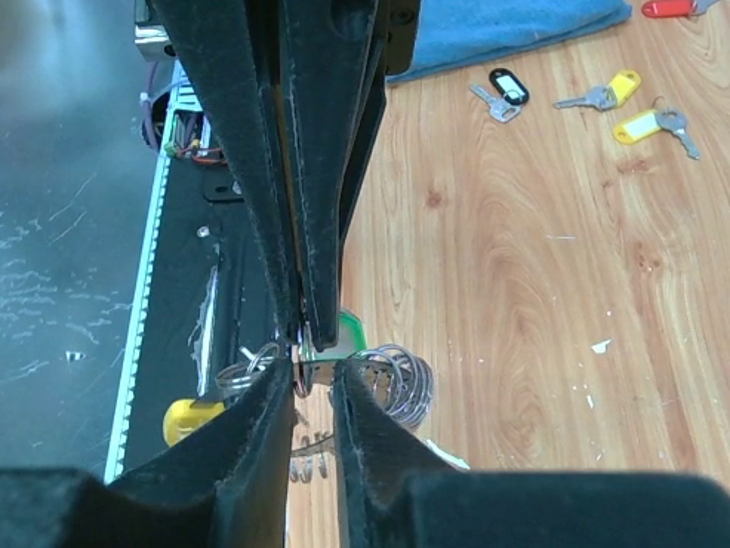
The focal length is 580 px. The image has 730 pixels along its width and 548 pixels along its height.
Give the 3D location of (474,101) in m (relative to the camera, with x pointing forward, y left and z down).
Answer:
(0.536, -0.099, -0.157)

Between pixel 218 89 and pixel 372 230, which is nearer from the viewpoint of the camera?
pixel 218 89

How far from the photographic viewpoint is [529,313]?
0.437 m

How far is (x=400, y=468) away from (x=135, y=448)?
37.8 centimetres

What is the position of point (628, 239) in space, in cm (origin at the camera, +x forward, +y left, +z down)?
(46.2, -20.6, -2.7)

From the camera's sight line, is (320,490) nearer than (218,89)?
No

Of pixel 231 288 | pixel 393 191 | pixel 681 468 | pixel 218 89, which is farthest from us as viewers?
pixel 393 191

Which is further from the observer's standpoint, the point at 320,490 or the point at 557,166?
the point at 557,166

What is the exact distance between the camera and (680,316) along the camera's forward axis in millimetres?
430

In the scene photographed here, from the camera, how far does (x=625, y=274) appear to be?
44.8 centimetres

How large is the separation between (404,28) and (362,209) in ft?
1.105

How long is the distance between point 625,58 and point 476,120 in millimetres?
157

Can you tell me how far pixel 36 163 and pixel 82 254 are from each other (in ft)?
0.397

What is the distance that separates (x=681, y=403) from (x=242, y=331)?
1.047ft

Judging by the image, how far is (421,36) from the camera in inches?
21.87

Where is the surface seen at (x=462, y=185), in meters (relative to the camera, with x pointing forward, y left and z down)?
(0.494, -0.082, -0.074)

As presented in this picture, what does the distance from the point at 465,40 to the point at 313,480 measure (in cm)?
41.2

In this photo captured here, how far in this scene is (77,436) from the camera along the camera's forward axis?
40.8 cm

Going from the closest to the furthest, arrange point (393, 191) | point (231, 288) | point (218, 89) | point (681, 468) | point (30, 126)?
point (218, 89)
point (681, 468)
point (231, 288)
point (393, 191)
point (30, 126)

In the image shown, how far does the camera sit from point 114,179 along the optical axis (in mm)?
516

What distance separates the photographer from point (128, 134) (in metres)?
0.541

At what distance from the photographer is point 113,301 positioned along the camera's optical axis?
458 mm

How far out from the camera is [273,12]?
0.111m
